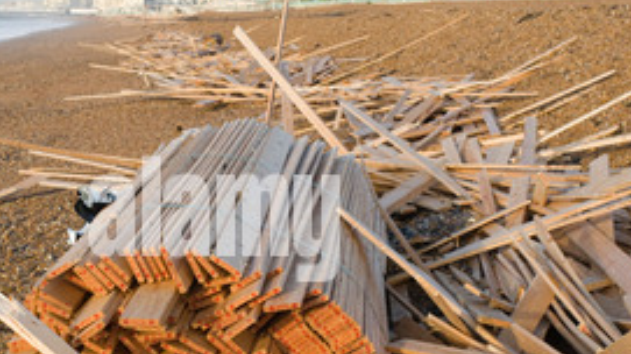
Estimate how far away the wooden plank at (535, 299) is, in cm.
402.7
